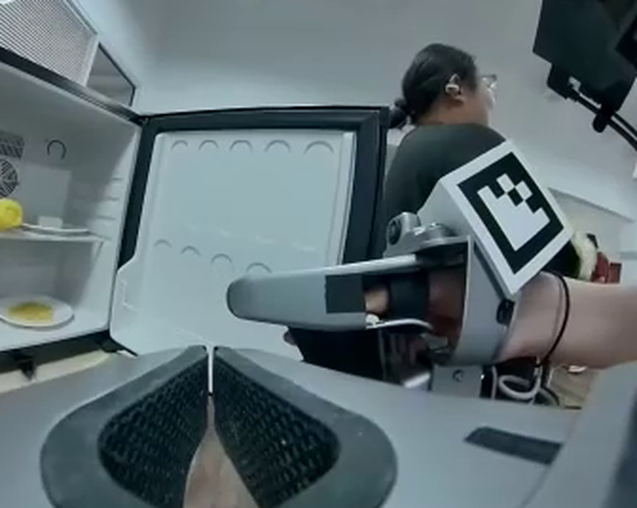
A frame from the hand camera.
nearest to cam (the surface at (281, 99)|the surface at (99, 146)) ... The surface at (99, 146)
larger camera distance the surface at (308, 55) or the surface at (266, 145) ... The surface at (308, 55)
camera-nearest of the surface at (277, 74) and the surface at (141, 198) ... The surface at (141, 198)
